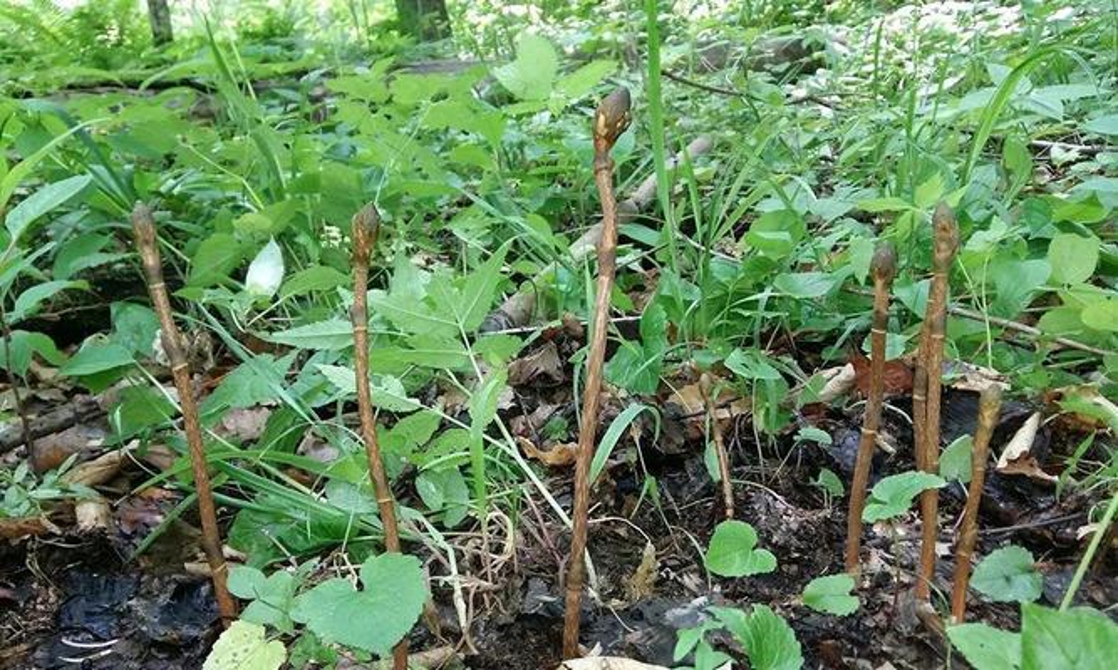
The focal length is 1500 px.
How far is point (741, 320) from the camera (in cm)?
114.9
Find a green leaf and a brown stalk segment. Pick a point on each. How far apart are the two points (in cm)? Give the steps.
Green leaf: at (367, 605), depth ≈ 74.6 cm
Brown stalk segment: at (594, 360), depth ≈ 77.8 cm
Gap across the image ≈ 16.6 cm
Depth gap = 77.8 − 74.6 = 3.2 cm
Distance = √(gap across the image² + depth gap²) = √(16.6² + 3.2²) = 16.9 cm
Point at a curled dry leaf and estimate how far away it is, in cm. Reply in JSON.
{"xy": [1023, 453], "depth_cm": 97.3}
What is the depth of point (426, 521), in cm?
92.7
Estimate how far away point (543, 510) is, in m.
0.992
